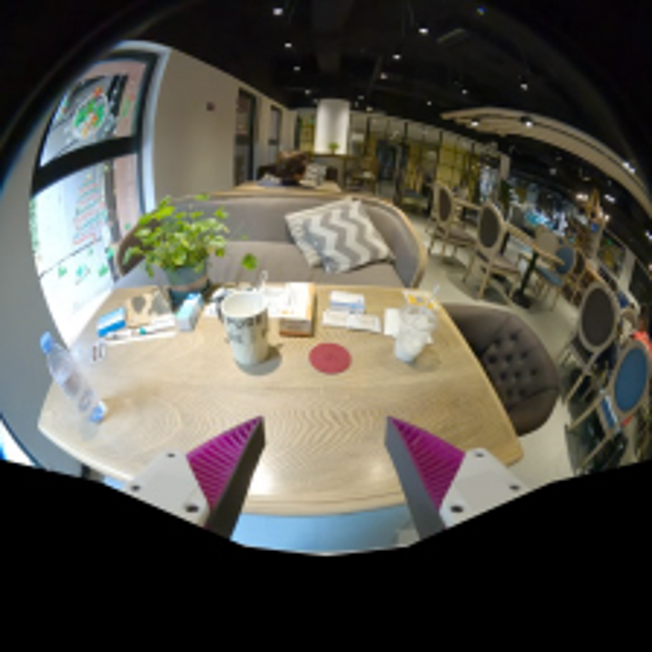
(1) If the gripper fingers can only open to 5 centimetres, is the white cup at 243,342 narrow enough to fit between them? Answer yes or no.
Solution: No.
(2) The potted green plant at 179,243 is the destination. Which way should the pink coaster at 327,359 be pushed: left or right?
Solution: Left.
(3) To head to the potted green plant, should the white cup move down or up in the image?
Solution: Up.
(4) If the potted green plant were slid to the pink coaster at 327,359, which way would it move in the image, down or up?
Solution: Down.
